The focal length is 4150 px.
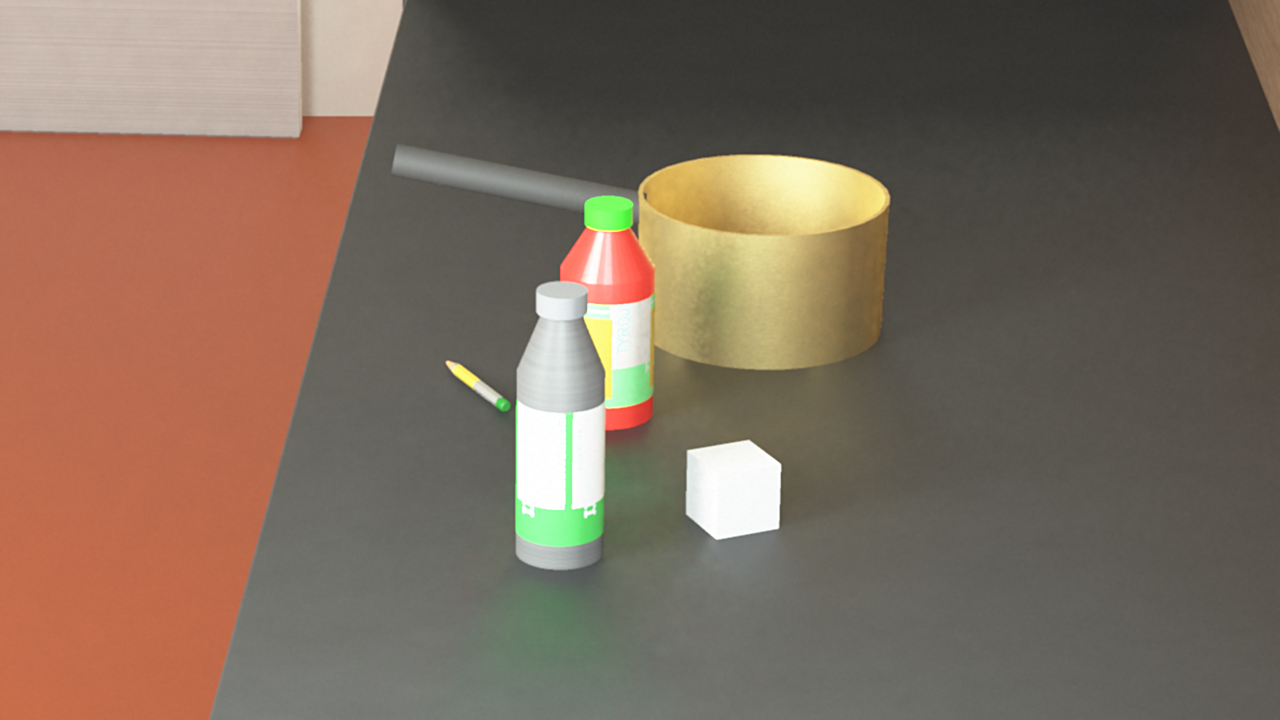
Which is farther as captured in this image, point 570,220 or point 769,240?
point 570,220

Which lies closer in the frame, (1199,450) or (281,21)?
(1199,450)

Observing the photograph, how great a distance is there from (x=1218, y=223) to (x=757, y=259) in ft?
1.561

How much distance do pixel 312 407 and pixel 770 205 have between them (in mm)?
392

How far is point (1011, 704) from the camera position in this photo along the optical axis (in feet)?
7.519

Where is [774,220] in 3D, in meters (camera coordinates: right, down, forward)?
(0.094, -0.097, 2.895)

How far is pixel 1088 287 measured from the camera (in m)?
2.921

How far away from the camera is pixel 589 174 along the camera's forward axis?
3.135 metres

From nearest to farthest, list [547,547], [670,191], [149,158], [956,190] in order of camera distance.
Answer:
[547,547] < [670,191] < [956,190] < [149,158]

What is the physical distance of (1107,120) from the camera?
328.1 centimetres

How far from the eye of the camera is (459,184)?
9.163 ft

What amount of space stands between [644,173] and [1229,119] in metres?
0.490

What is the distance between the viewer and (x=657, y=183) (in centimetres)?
284.3

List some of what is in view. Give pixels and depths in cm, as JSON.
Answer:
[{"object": "block", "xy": [733, 489], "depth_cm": 249.1}]

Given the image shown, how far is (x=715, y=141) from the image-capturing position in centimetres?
321.5

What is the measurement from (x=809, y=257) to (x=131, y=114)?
2676 millimetres

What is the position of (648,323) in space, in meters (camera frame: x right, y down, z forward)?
(0.005, -0.023, 2.648)

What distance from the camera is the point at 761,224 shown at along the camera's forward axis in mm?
2897
